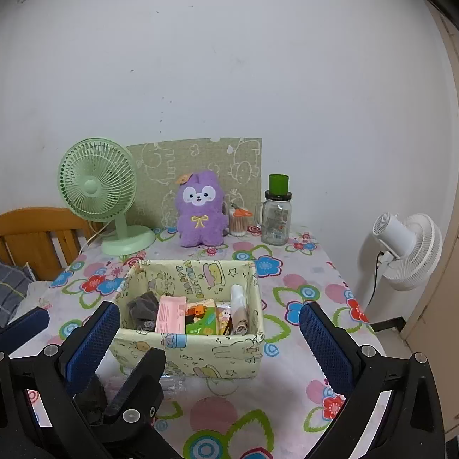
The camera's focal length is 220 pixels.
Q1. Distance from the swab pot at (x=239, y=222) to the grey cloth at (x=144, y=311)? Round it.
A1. The distance of the grey cloth at (x=144, y=311) from the swab pot at (x=239, y=222) is about 16in.

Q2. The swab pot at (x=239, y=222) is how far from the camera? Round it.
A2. The depth at the swab pot at (x=239, y=222) is 24in.

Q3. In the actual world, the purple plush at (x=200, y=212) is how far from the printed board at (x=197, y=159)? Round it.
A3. The distance of the purple plush at (x=200, y=212) from the printed board at (x=197, y=159) is about 7in.

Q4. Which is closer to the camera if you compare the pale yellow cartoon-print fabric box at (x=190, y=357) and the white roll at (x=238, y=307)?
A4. Of the pale yellow cartoon-print fabric box at (x=190, y=357) and the white roll at (x=238, y=307), the lower depth value goes to the pale yellow cartoon-print fabric box.

